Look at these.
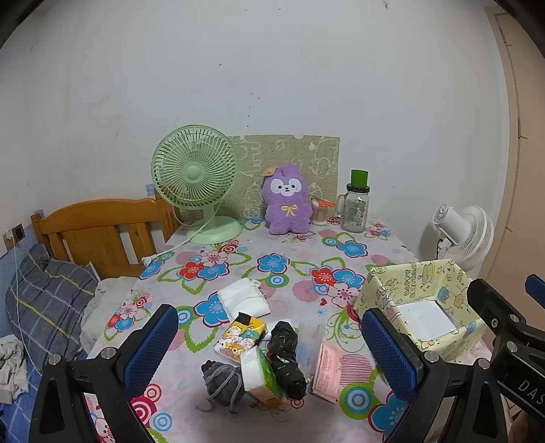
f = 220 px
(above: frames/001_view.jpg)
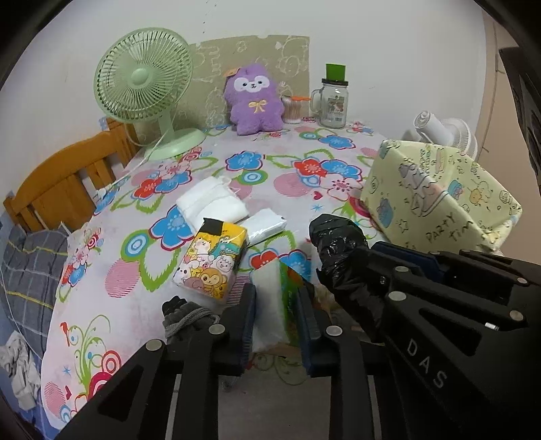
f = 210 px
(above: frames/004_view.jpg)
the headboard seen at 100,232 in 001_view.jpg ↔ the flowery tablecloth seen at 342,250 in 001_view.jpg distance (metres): 0.917
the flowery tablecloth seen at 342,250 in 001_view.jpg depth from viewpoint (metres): 0.555
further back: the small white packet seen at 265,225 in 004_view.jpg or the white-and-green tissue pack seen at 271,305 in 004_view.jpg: small white packet
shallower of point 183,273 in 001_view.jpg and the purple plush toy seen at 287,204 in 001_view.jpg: point 183,273 in 001_view.jpg
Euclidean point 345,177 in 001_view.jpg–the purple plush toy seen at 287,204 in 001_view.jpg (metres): 0.256
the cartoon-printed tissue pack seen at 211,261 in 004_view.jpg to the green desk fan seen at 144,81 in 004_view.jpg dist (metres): 0.371
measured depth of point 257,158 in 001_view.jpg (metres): 0.706
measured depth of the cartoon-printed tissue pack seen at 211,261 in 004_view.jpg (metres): 0.177
